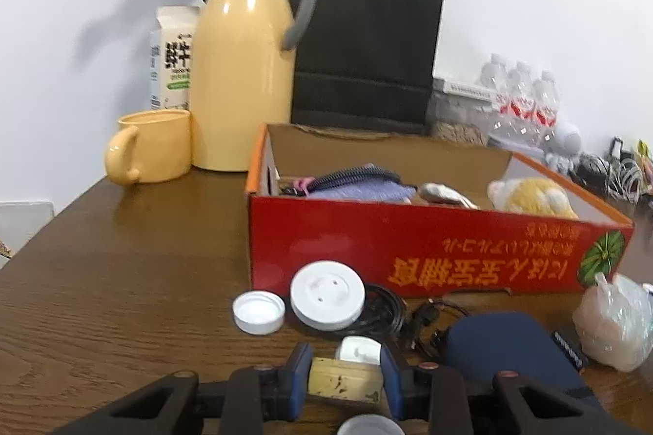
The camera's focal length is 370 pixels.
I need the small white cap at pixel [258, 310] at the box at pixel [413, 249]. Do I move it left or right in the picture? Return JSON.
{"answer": "right"}
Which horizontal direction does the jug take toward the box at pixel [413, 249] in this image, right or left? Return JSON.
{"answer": "right"}
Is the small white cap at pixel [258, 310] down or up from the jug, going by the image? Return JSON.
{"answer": "down"}
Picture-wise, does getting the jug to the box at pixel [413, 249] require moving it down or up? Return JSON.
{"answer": "down"}
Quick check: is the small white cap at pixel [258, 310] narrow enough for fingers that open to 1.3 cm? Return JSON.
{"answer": false}
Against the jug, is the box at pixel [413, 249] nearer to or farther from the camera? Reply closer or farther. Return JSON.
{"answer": "closer"}
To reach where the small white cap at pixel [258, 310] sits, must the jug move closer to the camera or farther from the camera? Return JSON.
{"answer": "closer"}
